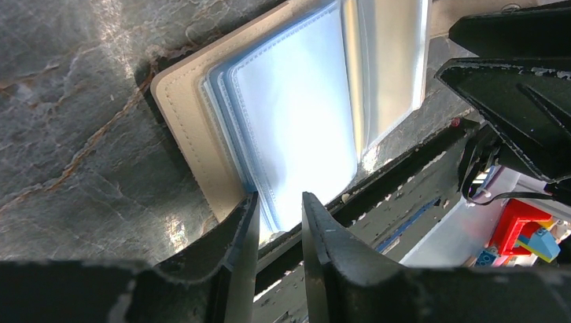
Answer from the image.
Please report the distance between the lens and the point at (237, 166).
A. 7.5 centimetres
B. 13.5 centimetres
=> B
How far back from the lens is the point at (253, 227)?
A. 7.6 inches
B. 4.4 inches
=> B
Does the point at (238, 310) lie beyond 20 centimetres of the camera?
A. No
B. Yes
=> A
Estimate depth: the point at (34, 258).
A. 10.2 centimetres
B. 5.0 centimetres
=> A
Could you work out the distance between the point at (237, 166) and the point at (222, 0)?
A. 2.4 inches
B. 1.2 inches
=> A
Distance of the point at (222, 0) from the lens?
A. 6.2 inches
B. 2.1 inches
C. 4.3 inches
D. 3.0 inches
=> C
